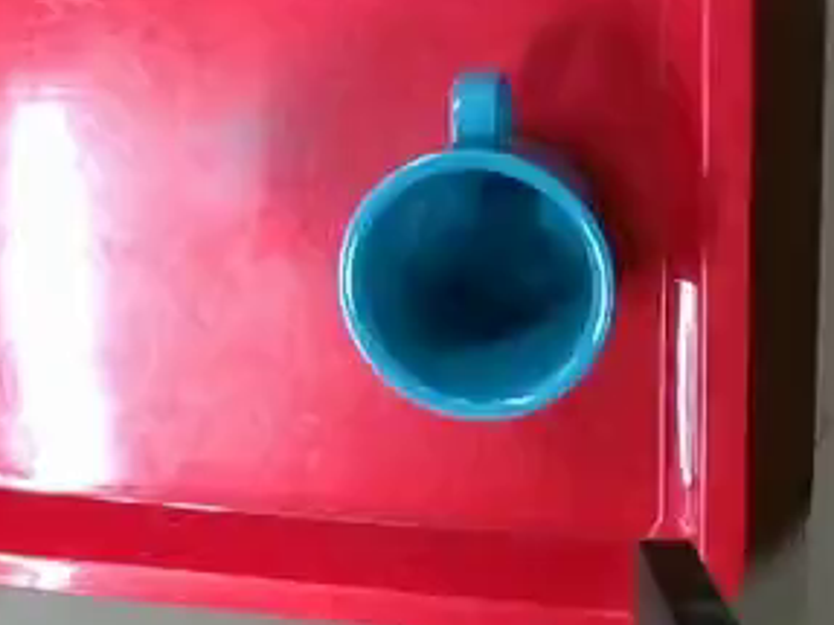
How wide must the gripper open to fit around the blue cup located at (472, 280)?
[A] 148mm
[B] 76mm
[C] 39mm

B

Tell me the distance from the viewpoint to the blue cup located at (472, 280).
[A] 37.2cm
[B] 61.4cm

A

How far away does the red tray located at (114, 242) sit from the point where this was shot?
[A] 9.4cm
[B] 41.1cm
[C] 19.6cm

B

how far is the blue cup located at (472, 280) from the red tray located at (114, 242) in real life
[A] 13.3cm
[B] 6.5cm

A

